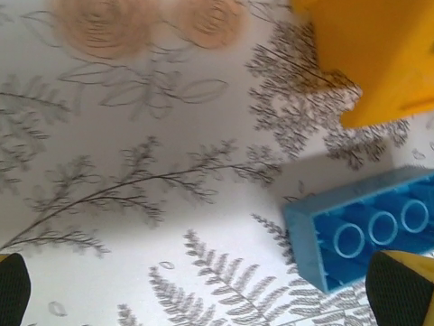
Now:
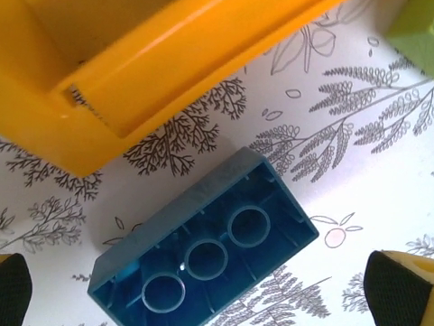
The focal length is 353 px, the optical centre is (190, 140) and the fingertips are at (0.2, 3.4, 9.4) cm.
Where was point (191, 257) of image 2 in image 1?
[375, 222]
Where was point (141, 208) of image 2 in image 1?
[319, 182]
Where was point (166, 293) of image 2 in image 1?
[348, 242]
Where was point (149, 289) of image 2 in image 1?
[342, 233]
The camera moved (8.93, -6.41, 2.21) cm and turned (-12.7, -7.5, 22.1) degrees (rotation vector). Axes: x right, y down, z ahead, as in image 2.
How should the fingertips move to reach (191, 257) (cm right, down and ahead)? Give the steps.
Match in image 1: (375, 222)
Lens distortion: small
Corrected for the turn = (375, 222) rotated by (12.7, 7.5, -22.1) degrees = (441, 57)
Disparity in x = 441 − 191 = 250 px
Pixels from centre = 441 − 190 = 251 px
Depth = (focal length × move right − pixels from centre × move ahead) / disparity = (353 × 8.93 − 251 × 2.21) / 250 = (3152.29 − 554.71) / 250 = 2597.58 / 250 = 10.4 cm
Right of the camera = (x − centre x) × depth / focal length = (191 − 190) × 10.4 / 353 = 0.0 cm
Down from the camera = (y − centre y) × depth / focal length = (257 − 140) × 10.4 / 353 = 3.4 cm
From the fingertips = (right, down, depth) − fingertips = (0.0, 3.4, 10.4) − (0.2, 3.4, 9.4) = (-0.2, 0.0, 1.0) cm
Is that point where the fingertips would close? maybe
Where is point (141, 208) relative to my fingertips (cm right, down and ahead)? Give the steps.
Match in image 1: (319, 182)
Lens distortion: small
Corrected for the turn = (319, 182) rotated by (12.7, 7.5, -22.1) degrees = (367, 40)
Disparity in x = 367 − 141 = 226 px
Pixels from centre = 367 − 190 = 177 px
Depth = (focal length × move right − pixels from centre × move ahead) / disparity = (353 × 8.93 − 177 × 2.21) / 226 = (3152.29 − 391.17) / 226 = 2761.12 / 226 = 12.2 cm
Right of the camera = (x − centre x) × depth / focal length = (141 − 190) × 12.2 / 353 = -1.7 cm
Down from the camera = (y − centre y) × depth / focal length = (208 − 140) × 12.2 / 353 = 2.4 cm
From the fingertips = (right, down, depth) − fingertips = (-1.7, 2.4, 12.2) − (0.2, 3.4, 9.4) = (-1.9, -1.0, 2.8) cm
Is that point where the fingertips would close? no
